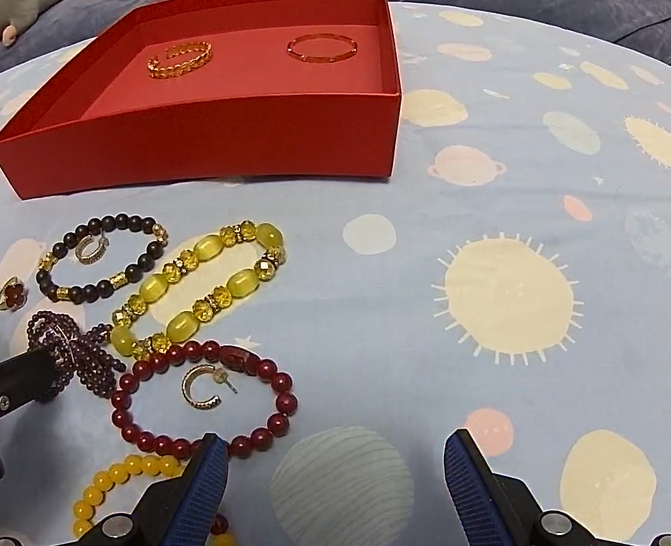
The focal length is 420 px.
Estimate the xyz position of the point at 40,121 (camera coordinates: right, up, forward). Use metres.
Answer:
(-0.206, 0.116, 0.235)

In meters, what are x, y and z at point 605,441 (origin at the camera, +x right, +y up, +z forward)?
(0.107, -0.062, 0.133)

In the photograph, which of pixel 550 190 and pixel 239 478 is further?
pixel 550 190

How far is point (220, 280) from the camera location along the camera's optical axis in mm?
184

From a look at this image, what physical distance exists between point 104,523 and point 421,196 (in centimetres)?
19.3

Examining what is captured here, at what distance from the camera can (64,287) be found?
0.177 m

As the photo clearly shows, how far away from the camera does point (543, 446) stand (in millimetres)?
134

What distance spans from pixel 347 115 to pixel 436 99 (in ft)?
0.375

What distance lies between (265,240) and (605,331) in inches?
6.31

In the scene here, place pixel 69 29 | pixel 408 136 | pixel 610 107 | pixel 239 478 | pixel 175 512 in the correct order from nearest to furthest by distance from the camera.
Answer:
pixel 175 512 → pixel 239 478 → pixel 408 136 → pixel 610 107 → pixel 69 29

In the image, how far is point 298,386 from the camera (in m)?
0.153

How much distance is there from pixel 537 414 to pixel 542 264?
0.075 m

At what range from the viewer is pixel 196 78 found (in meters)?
0.302

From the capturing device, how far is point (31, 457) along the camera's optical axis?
130mm

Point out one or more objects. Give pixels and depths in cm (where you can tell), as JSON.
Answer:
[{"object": "red box", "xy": [210, 147], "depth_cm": 20.1}, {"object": "red bead bracelet", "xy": [285, 404]}]

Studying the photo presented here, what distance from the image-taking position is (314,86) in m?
0.278

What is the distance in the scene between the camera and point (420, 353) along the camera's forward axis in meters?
0.160

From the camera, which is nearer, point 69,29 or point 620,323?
point 620,323
